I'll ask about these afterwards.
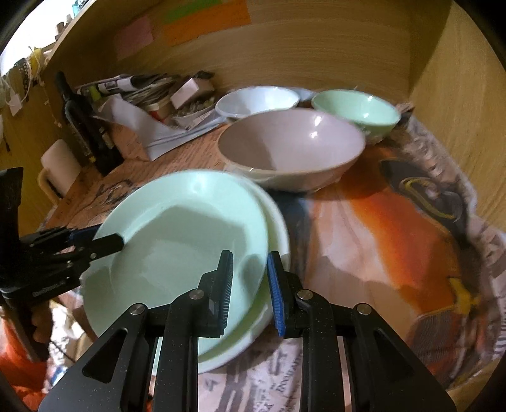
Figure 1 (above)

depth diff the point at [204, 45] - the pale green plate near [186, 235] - 0.123 m.
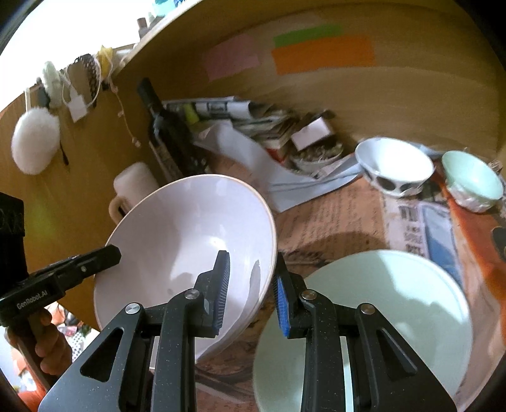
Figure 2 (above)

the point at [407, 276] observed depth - 0.132 m.
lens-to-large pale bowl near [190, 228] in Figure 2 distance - 0.184 m.
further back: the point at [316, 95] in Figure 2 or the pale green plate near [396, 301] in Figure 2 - The point at [316, 95] in Figure 2.
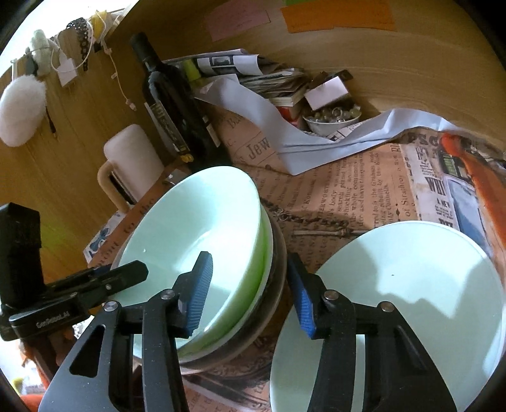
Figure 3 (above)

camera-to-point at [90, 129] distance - 0.245 m.
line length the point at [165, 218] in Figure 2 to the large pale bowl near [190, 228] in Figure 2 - 0.028 m.
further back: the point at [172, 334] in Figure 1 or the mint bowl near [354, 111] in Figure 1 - The mint bowl near [354, 111] in Figure 1.
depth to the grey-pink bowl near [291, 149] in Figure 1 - 0.255 m.
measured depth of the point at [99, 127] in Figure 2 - 0.284 m.
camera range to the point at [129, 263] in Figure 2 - 0.156 m.
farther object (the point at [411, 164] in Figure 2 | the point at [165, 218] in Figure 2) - The point at [411, 164] in Figure 2.
